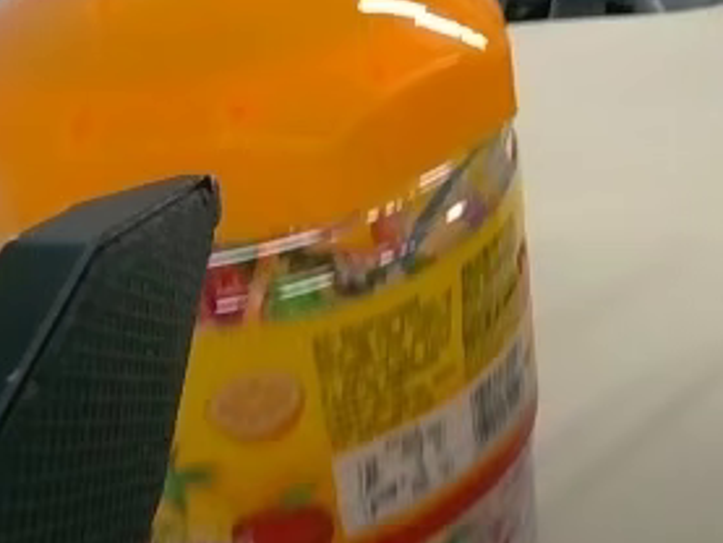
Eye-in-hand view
(1) the spot at pixel (37, 306) or the spot at pixel (220, 426) nearer to camera
Solution: the spot at pixel (37, 306)
(2) the spot at pixel (152, 356) or the spot at pixel (298, 377) nearer to camera
Solution: the spot at pixel (152, 356)
(3) the spot at pixel (465, 512) or the spot at pixel (126, 204) nearer to camera
Solution: the spot at pixel (126, 204)
(4) Find the depth of the spot at pixel (251, 523). Answer in millimetres.
Solution: around 228 mm
